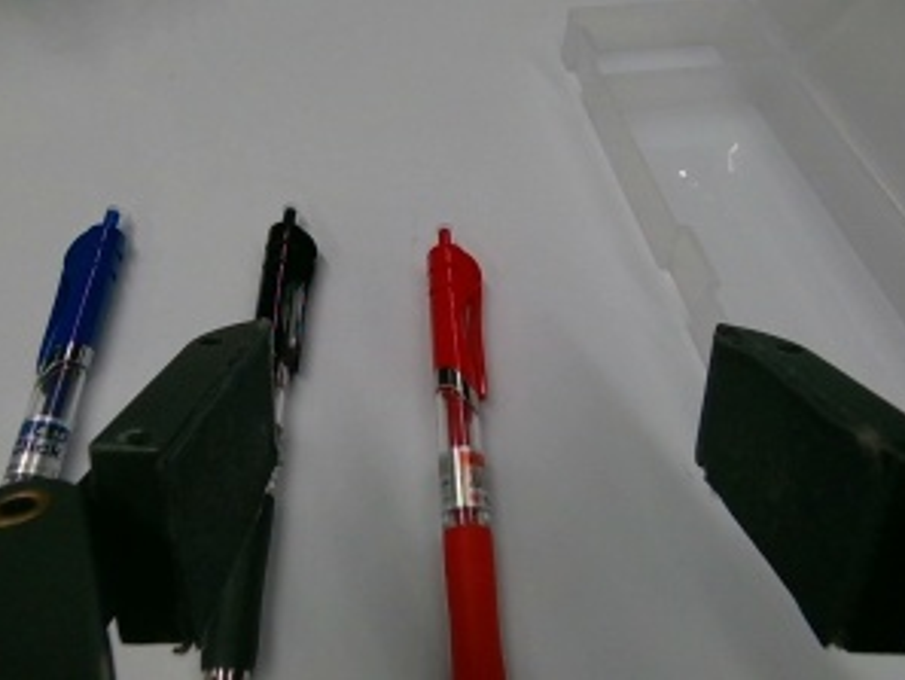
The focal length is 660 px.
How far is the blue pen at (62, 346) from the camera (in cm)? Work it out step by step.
Physical size ≈ 1.3 cm
Edges: (44, 341), (91, 354)
Size in pixels = √((91 − 44)² + (354 − 341)²) = 49 px
Depth = focal length × physical size ÷ size in pixels = 660 × 1.3 ÷ 49 = 17.5 cm
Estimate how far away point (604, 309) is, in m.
0.20
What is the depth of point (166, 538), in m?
0.07
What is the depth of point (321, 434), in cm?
17.7
